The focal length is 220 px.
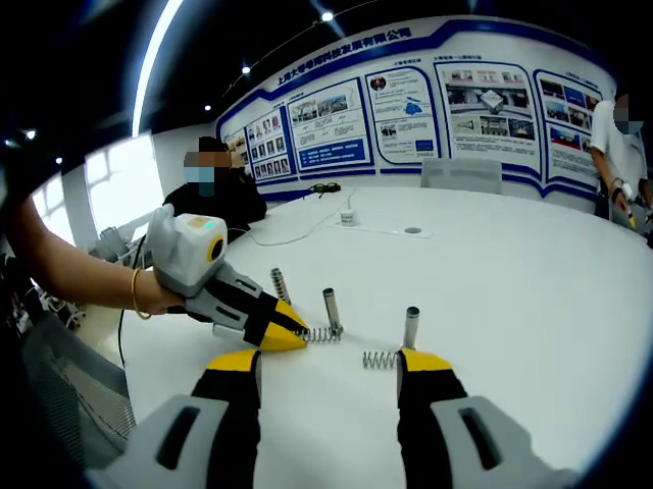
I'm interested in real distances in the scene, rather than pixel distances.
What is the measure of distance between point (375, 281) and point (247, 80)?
415.3 centimetres

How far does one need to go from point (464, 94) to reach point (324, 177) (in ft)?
6.612

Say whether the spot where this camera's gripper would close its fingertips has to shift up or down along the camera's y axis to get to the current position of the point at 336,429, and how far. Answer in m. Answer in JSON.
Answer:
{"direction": "down", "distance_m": 0.080}

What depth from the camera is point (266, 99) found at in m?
2.640

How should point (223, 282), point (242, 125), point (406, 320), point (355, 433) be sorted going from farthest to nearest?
1. point (242, 125)
2. point (223, 282)
3. point (406, 320)
4. point (355, 433)

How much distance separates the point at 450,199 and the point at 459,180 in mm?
264

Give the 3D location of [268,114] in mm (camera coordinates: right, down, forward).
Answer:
(-960, -2150, 2757)

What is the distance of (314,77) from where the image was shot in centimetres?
205.6

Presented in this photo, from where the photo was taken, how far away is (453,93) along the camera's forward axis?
1.326m

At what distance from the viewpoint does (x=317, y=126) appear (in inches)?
94.58

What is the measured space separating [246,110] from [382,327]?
4100 mm

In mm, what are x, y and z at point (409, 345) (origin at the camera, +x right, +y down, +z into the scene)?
(74, 88, 178)

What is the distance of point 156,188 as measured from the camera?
10.549 feet

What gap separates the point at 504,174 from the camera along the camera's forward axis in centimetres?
139.6

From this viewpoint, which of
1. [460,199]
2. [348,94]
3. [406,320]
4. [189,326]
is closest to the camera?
[406,320]

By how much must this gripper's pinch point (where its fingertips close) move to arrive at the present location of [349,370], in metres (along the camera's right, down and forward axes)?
(0.014, 0.052, 0.058)

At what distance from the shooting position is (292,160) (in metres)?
2.917

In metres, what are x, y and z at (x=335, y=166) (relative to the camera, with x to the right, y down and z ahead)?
(0.060, -1.075, 2.549)

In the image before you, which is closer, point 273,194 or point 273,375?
point 273,375

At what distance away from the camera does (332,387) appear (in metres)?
0.167

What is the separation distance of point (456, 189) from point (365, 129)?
160.7 centimetres

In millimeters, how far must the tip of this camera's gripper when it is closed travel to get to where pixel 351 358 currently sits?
86

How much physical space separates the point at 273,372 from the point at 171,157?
16.473 ft

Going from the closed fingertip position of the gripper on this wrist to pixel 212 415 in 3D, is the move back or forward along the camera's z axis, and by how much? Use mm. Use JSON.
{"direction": "back", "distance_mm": 81}

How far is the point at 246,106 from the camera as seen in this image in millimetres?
2956

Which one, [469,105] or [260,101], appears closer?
[469,105]

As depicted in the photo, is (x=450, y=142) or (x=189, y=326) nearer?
(x=189, y=326)
